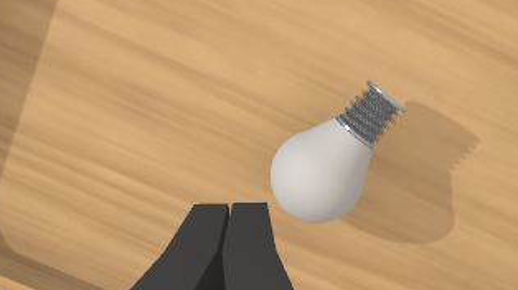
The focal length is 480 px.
Query: The bulb — depth (centimetres)?
Result: Roughly 15.2 cm.
Query: How far does the tray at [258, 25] sit from the gripper fingertips (centimetres)?
Result: Roughly 8.9 cm.
Query: Say whether pixel [192, 117] is less than 4 cm from the pincer tips. (yes/no)
Result: No.
